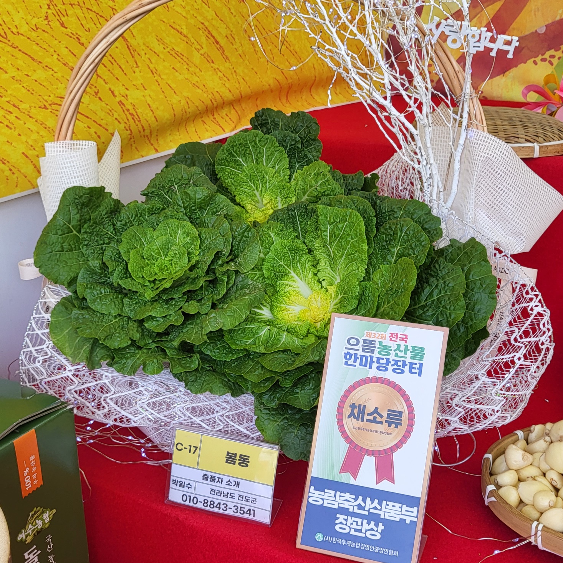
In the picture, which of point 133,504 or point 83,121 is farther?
point 83,121

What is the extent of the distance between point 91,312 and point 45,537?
320 millimetres

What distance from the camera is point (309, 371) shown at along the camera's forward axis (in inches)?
32.6

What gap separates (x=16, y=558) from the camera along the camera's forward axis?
75 centimetres

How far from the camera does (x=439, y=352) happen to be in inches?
28.7

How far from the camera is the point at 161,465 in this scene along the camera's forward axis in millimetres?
970

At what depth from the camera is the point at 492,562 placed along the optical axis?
79cm

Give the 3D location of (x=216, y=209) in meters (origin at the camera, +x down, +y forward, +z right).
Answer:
(-0.11, 0.91, -0.10)

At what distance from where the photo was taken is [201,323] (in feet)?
2.69

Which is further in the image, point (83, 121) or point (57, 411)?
point (83, 121)

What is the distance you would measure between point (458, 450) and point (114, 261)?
0.68m

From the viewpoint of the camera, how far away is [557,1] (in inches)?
72.9

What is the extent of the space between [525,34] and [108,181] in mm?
1528

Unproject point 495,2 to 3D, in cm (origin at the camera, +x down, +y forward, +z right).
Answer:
(-93, 191, 71)

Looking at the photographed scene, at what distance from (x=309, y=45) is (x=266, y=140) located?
110 centimetres

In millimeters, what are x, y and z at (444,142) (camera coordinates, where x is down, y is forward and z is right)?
(-256, 1056, 300)

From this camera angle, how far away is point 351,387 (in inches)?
29.5

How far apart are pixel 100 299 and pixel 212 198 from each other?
0.77 ft

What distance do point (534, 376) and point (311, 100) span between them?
1403 millimetres

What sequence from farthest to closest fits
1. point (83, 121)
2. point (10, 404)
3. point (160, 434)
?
point (83, 121) > point (160, 434) > point (10, 404)

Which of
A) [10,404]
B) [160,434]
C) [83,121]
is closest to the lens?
[10,404]

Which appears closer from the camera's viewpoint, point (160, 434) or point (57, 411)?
point (57, 411)

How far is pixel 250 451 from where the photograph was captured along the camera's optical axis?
81cm
